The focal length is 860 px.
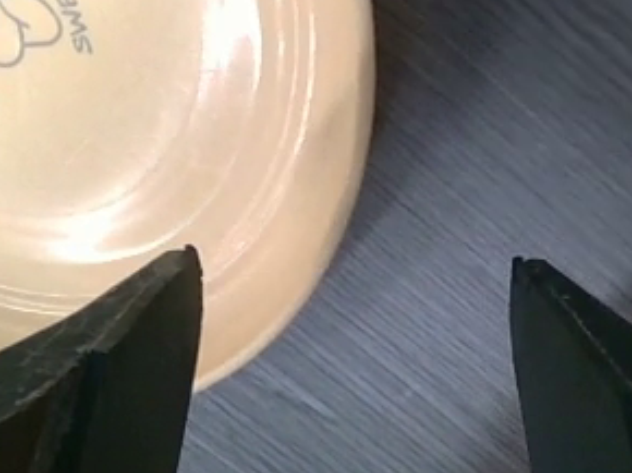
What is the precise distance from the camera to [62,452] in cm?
8.6

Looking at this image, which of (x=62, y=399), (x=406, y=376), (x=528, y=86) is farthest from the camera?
(x=406, y=376)

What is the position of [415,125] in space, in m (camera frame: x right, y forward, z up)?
(0.022, 0.187, 0.025)

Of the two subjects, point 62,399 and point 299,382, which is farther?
point 299,382

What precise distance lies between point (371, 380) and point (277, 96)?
0.269 ft

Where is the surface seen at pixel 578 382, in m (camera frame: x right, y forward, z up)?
(0.031, 0.099, -0.017)

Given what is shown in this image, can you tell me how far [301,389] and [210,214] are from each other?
5.7 centimetres

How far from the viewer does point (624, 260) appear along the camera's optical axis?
0.616 ft

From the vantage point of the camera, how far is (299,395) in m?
0.234

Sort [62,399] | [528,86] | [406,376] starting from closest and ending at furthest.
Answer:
[62,399] → [528,86] → [406,376]

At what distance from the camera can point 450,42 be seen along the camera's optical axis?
176 millimetres

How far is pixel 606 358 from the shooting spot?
0.306 feet

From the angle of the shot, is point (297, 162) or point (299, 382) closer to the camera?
point (297, 162)

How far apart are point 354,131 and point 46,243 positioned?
4.12 inches

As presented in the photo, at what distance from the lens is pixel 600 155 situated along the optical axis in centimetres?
17.8

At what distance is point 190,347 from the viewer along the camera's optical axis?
0.468 feet

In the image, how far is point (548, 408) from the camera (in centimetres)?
11.6

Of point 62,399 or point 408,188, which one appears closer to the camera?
point 62,399

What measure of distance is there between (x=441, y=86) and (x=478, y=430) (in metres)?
0.093

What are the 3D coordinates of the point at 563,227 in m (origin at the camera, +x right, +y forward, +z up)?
(0.055, 0.188, 0.002)

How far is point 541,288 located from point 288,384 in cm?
12.4

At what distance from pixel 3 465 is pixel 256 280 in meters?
0.125

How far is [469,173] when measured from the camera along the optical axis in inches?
7.42
